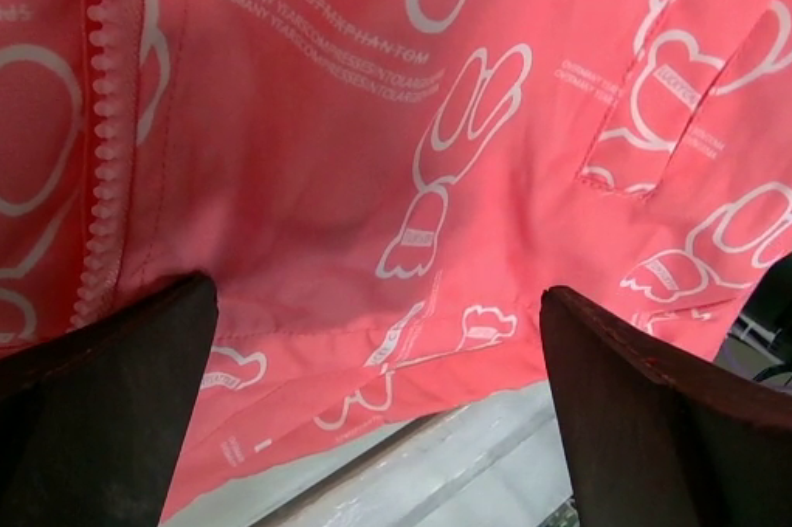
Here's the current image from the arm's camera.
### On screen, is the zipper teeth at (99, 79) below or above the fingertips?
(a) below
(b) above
(b) above

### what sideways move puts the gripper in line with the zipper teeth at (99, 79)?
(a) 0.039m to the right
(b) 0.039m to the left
(b) 0.039m to the left

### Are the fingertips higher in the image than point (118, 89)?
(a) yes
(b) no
(b) no

